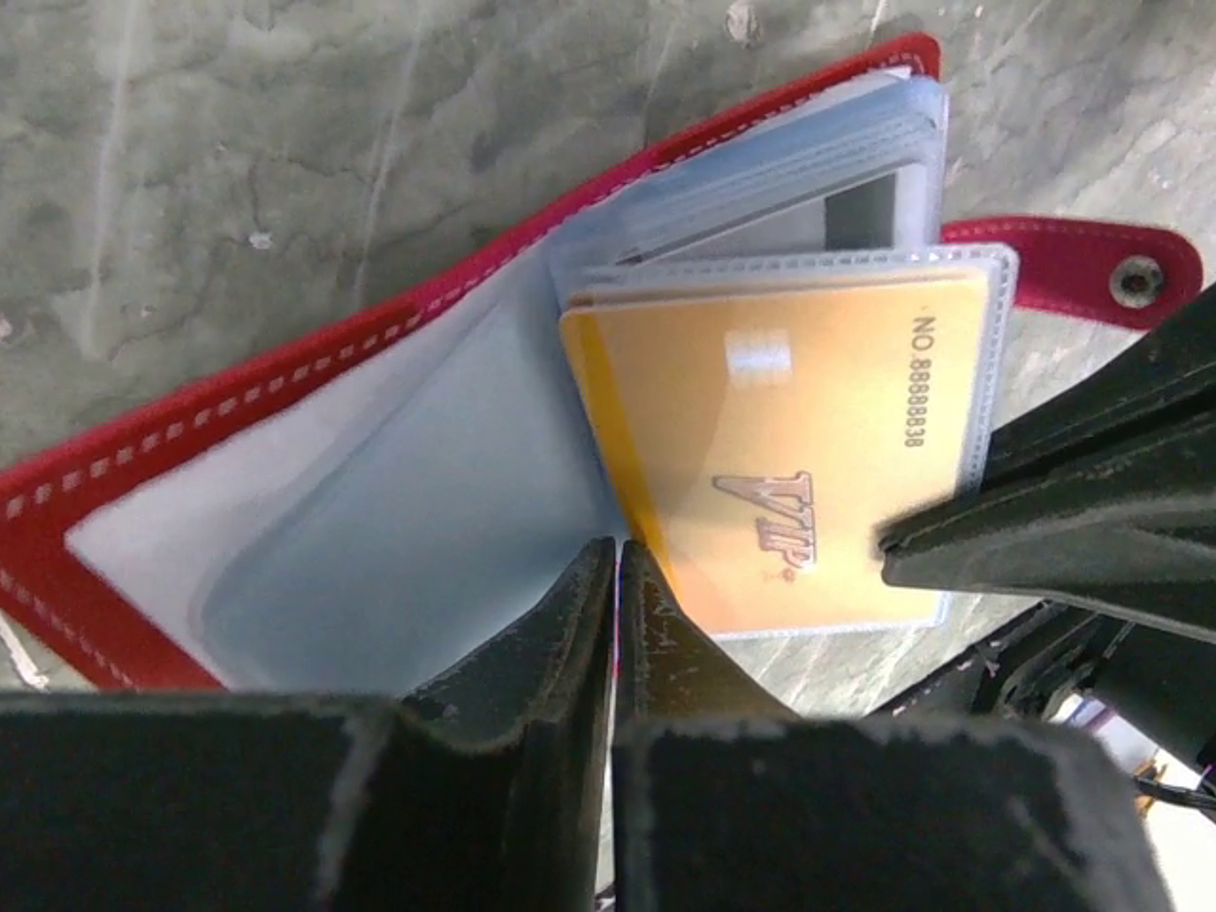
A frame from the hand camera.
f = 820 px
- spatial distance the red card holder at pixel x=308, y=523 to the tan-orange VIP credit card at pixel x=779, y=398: 7.1 centimeters.
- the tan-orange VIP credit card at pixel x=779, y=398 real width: 5.6 centimeters.
